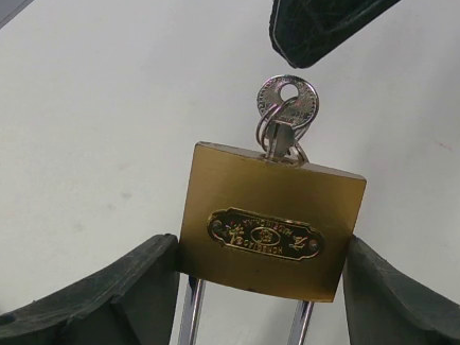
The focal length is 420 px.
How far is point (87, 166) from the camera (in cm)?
37.4
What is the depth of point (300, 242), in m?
0.132
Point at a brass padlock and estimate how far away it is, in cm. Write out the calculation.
Position in the image: (267, 224)
Edge pixels: (185, 207), (349, 240)
Size in pixels = √((349 - 185)² + (240 - 207)²) = 167 px
Physical size ≈ 5.3 cm
Depth = focal length · physical size / size in pixels = 420 · 5.3 / 167 = 13.3 cm
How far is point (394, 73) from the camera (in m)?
0.409
